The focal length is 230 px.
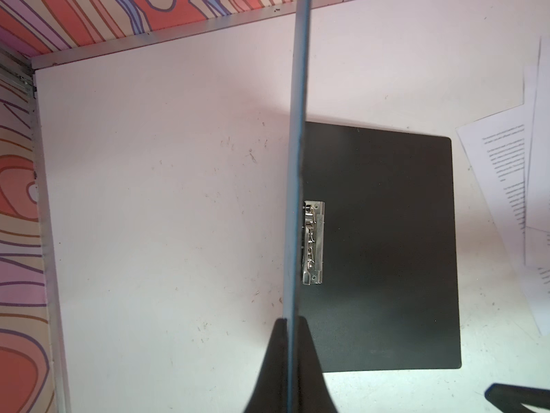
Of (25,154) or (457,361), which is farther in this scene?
(25,154)

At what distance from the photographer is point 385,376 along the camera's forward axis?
310 millimetres

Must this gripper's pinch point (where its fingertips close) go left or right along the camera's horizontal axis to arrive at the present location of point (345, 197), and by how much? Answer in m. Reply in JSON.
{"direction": "right", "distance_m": 0.099}

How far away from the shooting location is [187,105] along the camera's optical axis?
1.201 feet

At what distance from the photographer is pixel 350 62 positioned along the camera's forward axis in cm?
36.4

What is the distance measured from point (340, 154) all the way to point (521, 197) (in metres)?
0.279

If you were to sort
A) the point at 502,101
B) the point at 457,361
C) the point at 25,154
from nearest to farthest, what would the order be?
the point at 457,361 → the point at 502,101 → the point at 25,154

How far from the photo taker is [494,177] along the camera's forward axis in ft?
1.096

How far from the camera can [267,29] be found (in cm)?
37.7

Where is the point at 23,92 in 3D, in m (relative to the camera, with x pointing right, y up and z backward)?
(-0.401, 0.170, -0.382)

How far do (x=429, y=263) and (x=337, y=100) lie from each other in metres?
0.264

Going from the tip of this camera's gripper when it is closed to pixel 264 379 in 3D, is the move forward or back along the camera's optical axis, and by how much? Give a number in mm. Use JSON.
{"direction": "back", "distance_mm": 30}

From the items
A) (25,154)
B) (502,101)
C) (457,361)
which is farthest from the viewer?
(25,154)

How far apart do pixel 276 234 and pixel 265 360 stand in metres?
0.265

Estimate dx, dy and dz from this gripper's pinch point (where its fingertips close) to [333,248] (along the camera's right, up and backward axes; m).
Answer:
(0.079, -0.004, -0.224)

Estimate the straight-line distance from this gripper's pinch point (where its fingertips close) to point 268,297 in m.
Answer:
0.243

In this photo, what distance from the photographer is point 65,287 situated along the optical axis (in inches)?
13.46

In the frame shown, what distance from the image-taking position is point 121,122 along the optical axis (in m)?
0.368

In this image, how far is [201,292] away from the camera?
0.332 meters

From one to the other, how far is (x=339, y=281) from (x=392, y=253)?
0.277 ft

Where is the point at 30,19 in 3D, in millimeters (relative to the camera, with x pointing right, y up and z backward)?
(-361, 258, -352)

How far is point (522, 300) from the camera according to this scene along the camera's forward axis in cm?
31.3

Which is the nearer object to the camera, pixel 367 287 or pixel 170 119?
pixel 367 287

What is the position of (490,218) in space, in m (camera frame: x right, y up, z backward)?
(0.317, -0.016, -0.328)

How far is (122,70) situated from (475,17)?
585 millimetres

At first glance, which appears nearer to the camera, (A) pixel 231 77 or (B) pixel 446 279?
(B) pixel 446 279

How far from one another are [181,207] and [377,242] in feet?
0.945
